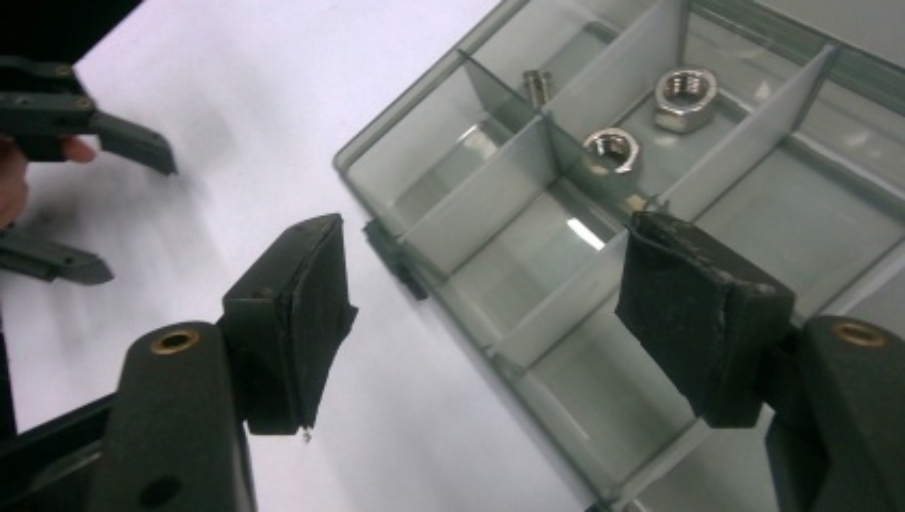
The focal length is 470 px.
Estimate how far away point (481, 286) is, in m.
0.182
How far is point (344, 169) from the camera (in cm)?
17.7
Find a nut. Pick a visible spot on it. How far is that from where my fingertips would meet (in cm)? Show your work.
Where the fingertips would meet: at (488, 282), depth ≈ 11.2 cm
Nut: at (686, 90), depth ≈ 17.6 cm
Forward = object depth - fingertip depth = 17.6 - 11.2 = 6.4 cm
Right of the fingertips ≈ 8.1 cm
Down from the fingertips ≈ -7.0 cm
Straight-line distance = √(forward² + right² + down²) = √(6.4² + 8.1² + (-7.0)²) = 12.5 cm
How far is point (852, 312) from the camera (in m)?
0.139
